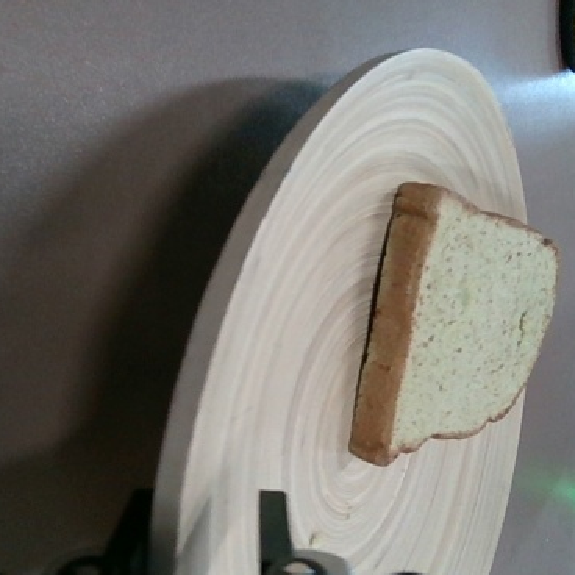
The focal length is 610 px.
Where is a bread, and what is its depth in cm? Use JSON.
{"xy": [469, 277], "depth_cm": 25.9}
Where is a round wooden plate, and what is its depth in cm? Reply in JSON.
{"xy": [261, 413], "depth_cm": 18.0}
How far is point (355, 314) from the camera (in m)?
0.234
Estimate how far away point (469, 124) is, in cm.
25.3
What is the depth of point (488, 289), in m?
0.274
